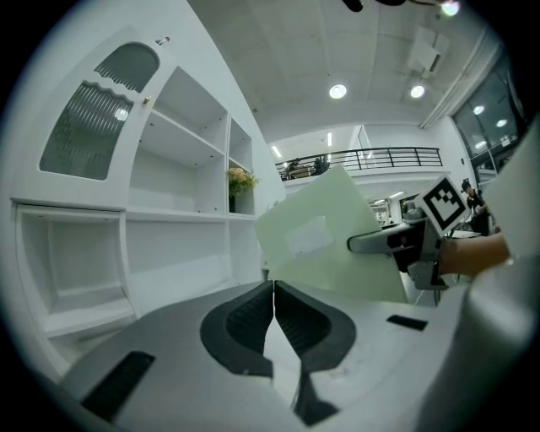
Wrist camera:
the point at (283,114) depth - 13.1 ft
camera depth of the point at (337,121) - 12.0 ft
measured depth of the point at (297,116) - 12.9 ft
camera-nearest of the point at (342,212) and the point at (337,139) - the point at (342,212)
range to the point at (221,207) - 1.9 ft
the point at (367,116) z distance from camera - 10.7 ft
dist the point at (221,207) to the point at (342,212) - 1.7 ft
